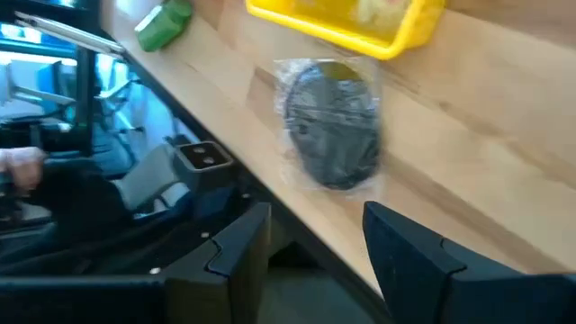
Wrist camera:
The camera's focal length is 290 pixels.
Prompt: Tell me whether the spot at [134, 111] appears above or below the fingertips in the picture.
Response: above

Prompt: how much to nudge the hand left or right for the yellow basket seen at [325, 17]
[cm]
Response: right 1.1 centimeters

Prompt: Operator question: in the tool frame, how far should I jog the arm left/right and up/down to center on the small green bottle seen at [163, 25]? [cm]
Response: left 16.1 centimeters, up 8.6 centimeters

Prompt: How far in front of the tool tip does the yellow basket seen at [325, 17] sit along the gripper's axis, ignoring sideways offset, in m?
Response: 0.122 meters

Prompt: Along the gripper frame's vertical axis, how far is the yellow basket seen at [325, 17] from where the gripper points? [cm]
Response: up 7.8 centimeters

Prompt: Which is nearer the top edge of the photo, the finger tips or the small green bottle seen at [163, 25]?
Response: the small green bottle seen at [163, 25]

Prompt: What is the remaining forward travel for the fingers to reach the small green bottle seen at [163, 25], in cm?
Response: 27.0 centimeters

